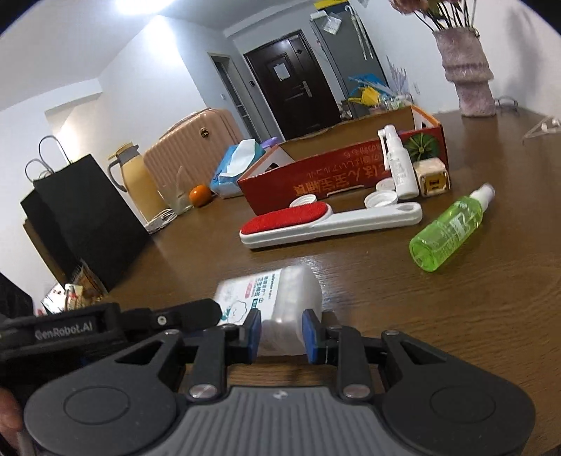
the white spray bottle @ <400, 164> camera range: 0.28 metres
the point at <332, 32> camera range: 2.12 metres
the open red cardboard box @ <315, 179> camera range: 0.38 metres
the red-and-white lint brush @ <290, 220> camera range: 0.31 metres
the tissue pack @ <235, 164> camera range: 0.59 metres
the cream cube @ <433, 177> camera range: 0.26 metres
